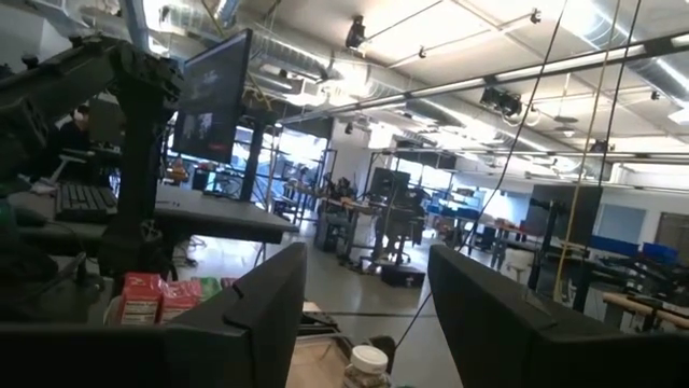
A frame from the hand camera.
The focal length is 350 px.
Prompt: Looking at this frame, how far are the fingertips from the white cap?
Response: 356 mm

